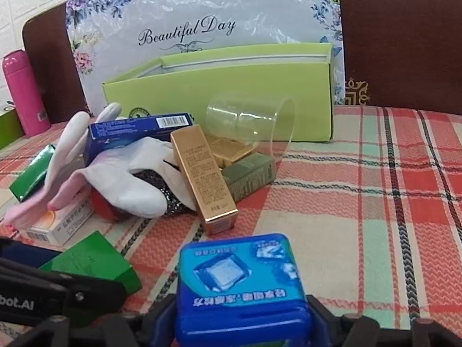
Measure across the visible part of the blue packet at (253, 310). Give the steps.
True span ≈ 4.7 cm
Endpoints: (177, 319), (307, 304)
Span in pixels = √((307 − 177)² + (319 − 304)²) = 131 px
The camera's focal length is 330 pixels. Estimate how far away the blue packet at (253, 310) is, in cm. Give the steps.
Depth = focal length × true span ÷ span in pixels = 330 × 4.7 ÷ 131 = 11.8 cm
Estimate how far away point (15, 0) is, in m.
0.484
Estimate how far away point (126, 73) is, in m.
0.408
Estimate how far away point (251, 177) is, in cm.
27.6
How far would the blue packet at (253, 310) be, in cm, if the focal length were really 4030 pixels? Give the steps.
Depth = focal length × true span ÷ span in pixels = 4030 × 4.7 ÷ 131 = 144.6 cm
